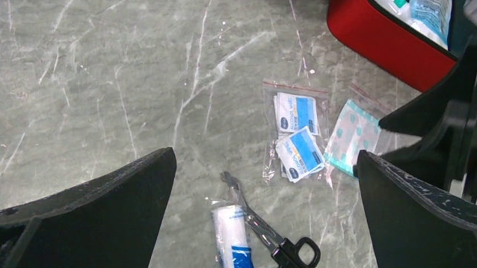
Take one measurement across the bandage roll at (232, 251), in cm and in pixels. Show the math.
Physical size ≈ 3.1 cm
Edge pixels: (217, 254), (250, 248)
Apparent size = √((250 - 217)² + (254 - 248)²) = 34 px
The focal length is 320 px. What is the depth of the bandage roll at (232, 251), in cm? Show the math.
Distance from the camera = focal length · physical size / apparent size = 320 · 3.1 / 34 = 29.2 cm
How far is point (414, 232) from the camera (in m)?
0.09
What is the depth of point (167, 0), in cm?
37.5
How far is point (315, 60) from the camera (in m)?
0.43
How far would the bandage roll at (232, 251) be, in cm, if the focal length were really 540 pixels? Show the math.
Distance from the camera = focal length · physical size / apparent size = 540 · 3.1 / 34 = 49.2 cm
